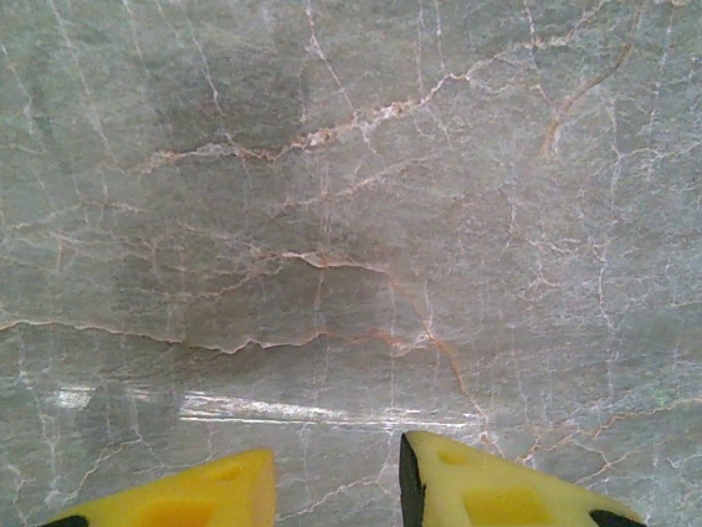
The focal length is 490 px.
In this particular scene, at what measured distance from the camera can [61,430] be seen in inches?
4.14

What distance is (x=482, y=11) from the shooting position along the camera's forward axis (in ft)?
0.331

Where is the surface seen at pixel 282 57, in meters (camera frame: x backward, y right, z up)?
(-0.095, -0.013, 0.040)

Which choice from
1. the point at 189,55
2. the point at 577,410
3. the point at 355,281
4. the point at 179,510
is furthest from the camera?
the point at 577,410

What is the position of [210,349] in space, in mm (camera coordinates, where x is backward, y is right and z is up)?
(-108, -32, -19)

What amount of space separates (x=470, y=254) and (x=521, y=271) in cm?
1.5

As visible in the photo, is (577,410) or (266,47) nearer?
(266,47)

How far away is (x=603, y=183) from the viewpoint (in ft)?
0.389

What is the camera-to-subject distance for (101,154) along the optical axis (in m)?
0.092

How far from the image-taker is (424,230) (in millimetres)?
112

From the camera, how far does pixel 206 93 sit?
9.3cm

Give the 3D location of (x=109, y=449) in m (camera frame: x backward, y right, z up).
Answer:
(-0.109, -0.056, -0.043)

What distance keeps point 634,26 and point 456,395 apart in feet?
0.308

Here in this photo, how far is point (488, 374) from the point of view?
127mm

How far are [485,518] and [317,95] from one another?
0.081 m

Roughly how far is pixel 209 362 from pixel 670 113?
122mm

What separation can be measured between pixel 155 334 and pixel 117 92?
50mm

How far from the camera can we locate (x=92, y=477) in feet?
0.361

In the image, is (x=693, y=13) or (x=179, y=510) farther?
(x=693, y=13)

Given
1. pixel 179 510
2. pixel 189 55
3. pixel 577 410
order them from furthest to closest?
pixel 577 410, pixel 189 55, pixel 179 510

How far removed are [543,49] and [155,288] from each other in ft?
0.317

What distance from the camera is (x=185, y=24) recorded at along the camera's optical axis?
89 mm

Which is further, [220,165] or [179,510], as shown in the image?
[220,165]
